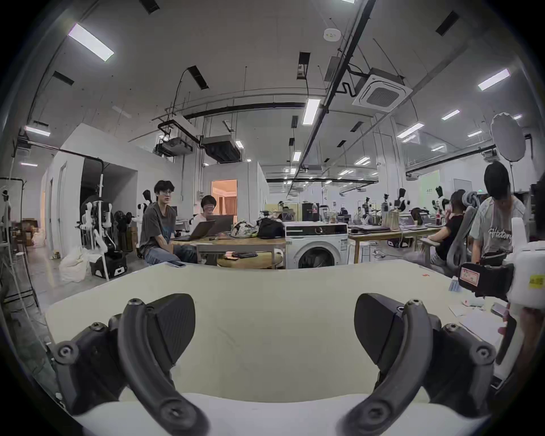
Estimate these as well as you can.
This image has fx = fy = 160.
Q1. How far into the scene is the point at (344,271), counting from the camera in feet? No need to be exact. Digits only.
A1. 3

Q2. Depth-wise, the point at (331,99) or the point at (303,303): which comes first?
A2. point at (303,303)

Q3. What's the distance to the point at (200,239) from the camera position in feet? No need to be exact. Digits only.
A3. 5

Q4. Which of the point at (294,115) and the point at (227,231) is at the front, depth-wise?
A4. point at (227,231)

Q5. Say the depth of the point at (396,124). I need it in feet. No need to be exact. Digits only.
A5. 17

Q6. I want to know how far the point at (294,115) is from the point at (331,99). I need it in feet. No need to be exact. Digits only.
A6. 12

